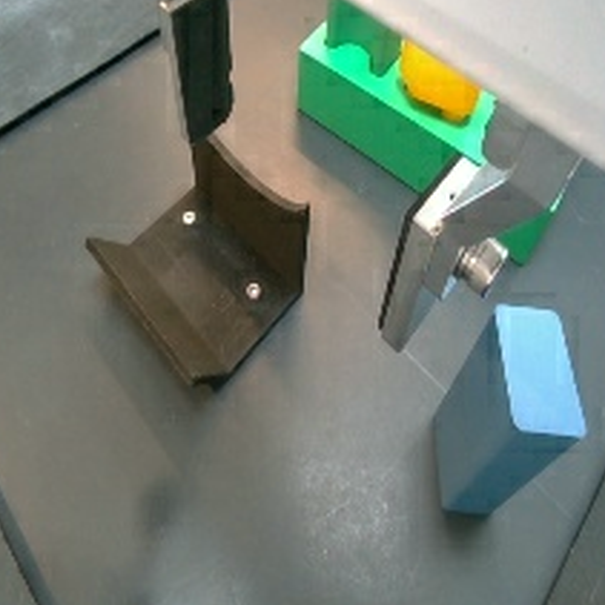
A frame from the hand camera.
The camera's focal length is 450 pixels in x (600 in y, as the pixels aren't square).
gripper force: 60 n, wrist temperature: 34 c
Is the point at (227, 531) more remote from the camera than the fixture at (210, 270)?
No
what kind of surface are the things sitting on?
they're on a smooth, dark grey flat surface.
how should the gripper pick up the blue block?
grip it by two opposite sides
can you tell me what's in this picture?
a robot gripper is over a grey surface with a black angled holder, a blue block, and a green block-like holder with a yellow object in it.
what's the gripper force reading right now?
60 n
